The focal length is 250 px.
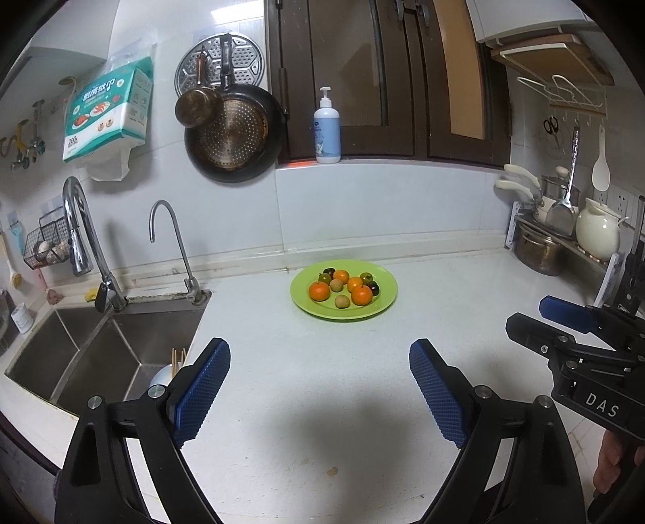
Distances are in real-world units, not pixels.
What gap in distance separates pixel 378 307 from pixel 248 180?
1.266 feet

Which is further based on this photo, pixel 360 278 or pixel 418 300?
pixel 360 278

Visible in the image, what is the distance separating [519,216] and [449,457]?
28.02 inches

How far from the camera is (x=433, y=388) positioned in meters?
0.083

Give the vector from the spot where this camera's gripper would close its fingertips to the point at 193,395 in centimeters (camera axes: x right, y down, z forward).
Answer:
(-4.5, 0.9, -5.8)

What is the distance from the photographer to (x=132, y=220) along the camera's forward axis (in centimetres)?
50.8

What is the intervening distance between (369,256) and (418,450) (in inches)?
18.80

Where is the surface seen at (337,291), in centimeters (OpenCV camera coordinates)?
(3.7, 3.7, 50.3)

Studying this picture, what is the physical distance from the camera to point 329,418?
0.269 m

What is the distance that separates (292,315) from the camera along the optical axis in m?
0.456

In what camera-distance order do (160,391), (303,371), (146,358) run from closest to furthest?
(160,391) → (303,371) → (146,358)

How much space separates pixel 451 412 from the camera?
0.067 m

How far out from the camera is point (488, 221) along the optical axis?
2.049ft

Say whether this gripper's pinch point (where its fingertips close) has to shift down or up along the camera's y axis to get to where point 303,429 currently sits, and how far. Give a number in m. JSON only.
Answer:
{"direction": "down", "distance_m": 0.154}

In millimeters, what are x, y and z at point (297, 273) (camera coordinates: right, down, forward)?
(-52, 2, 593)

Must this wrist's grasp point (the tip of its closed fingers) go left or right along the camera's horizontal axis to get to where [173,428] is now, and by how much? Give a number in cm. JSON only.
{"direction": "left", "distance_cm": 4.7}

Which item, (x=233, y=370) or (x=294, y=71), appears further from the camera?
(x=294, y=71)

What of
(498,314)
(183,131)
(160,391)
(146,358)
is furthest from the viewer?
(146,358)

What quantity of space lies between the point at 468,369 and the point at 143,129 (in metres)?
0.774

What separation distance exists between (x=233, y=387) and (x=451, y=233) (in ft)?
2.144

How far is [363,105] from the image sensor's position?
51.8cm

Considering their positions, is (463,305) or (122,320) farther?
(122,320)

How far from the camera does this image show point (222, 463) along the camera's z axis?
0.685 feet

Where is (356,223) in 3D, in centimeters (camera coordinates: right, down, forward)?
(8.9, -12.1, 59.3)

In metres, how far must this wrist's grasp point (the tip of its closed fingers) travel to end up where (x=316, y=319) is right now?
0.315

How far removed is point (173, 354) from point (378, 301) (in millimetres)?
521

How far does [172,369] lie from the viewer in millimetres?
499
